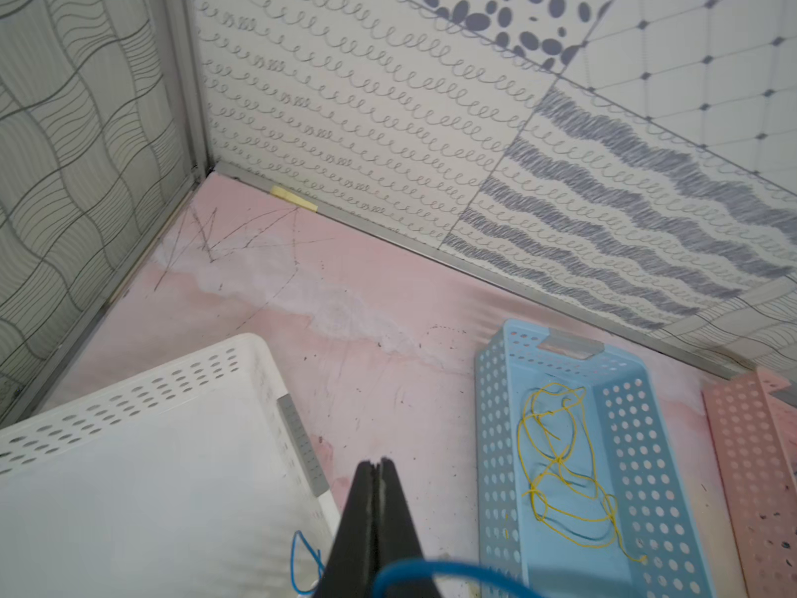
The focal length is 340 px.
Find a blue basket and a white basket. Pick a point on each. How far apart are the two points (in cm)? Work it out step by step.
Blue basket: pixel (532, 356), depth ≈ 44.3 cm
White basket: pixel (140, 493), depth ≈ 29.3 cm
Gap across the image ≈ 42.1 cm
Depth gap = 44.3 − 29.3 = 15.0 cm
Total distance = √(gap across the image² + depth gap²) = √(42.1² + 15.0²) = 44.7 cm
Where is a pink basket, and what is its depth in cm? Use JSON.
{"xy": [765, 432], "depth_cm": 45.2}
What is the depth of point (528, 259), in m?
0.53
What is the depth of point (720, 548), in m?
0.43
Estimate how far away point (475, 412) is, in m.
0.42
